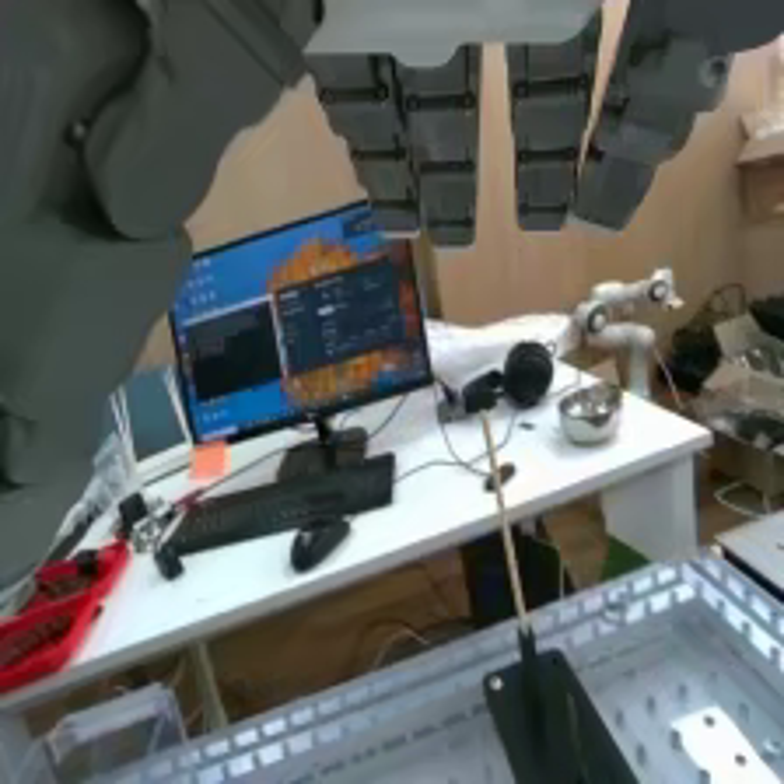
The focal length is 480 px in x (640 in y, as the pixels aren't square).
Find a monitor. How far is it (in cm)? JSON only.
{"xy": [313, 320], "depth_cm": 103.9}
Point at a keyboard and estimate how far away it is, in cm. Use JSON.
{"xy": [288, 505], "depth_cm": 89.9}
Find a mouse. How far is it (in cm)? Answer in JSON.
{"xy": [313, 544], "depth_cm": 73.6}
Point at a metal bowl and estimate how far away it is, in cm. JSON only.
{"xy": [593, 414], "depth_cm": 82.1}
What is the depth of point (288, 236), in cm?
102.9
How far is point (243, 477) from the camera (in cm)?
111.5
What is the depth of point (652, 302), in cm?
256.6
